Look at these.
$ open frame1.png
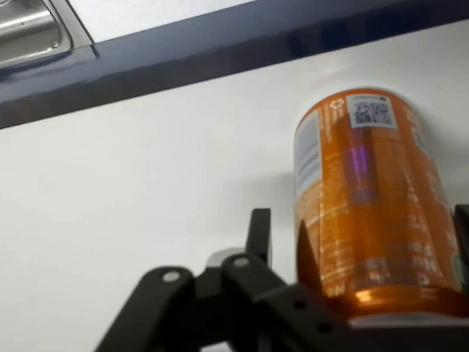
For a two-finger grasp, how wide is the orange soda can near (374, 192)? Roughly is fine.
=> Looks like 5 centimetres.
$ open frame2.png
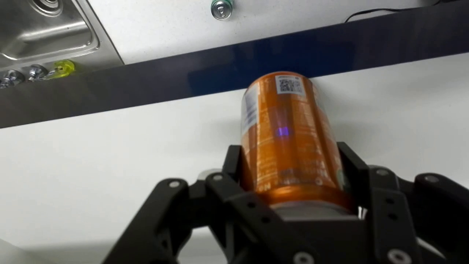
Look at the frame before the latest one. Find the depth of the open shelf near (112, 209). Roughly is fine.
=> About 23 centimetres.
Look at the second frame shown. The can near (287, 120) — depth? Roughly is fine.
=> Roughly 15 centimetres.
